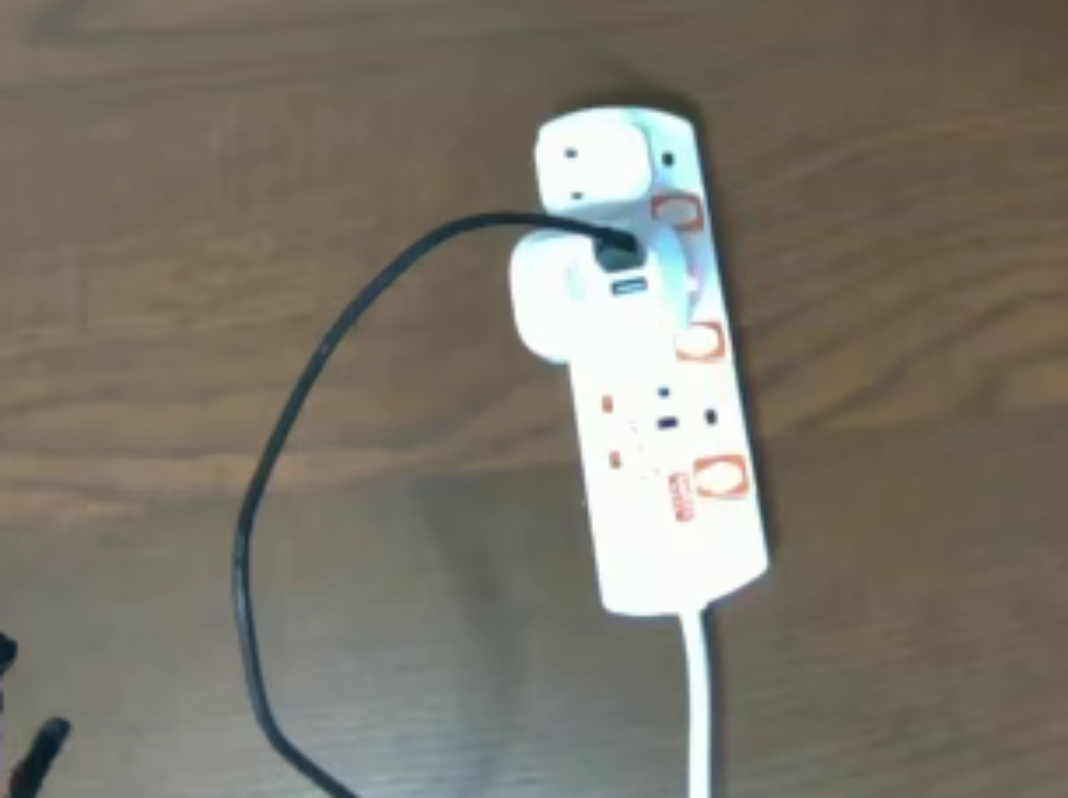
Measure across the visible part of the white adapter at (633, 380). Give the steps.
Physical size ≈ 20.7 cm
Endpoints: (585, 110), (675, 613)
Apparent size = √((675 - 585)² + (613 - 110)²) = 511 px
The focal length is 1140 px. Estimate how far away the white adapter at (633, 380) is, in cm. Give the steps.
Depth = focal length × physical size / apparent size = 1140 × 20.7 / 511 = 46.2 cm
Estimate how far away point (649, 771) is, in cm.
44.5
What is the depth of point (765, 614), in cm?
45.3
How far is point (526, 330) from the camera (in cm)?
44.3
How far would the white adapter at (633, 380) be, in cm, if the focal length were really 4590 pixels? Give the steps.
Depth = focal length × physical size / apparent size = 4590 × 20.7 / 511 = 185.9 cm
